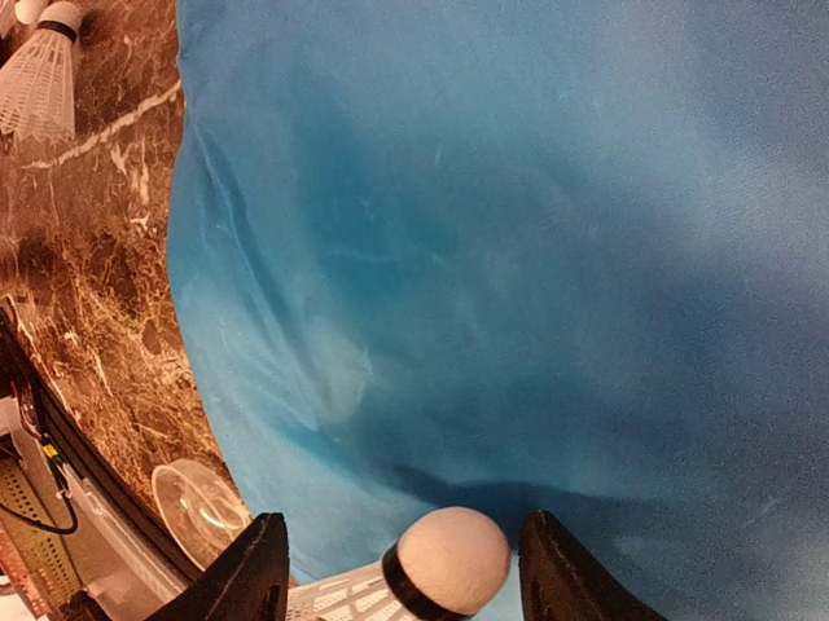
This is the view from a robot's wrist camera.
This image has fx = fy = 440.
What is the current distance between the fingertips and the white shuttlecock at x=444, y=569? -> Something like 18 mm.
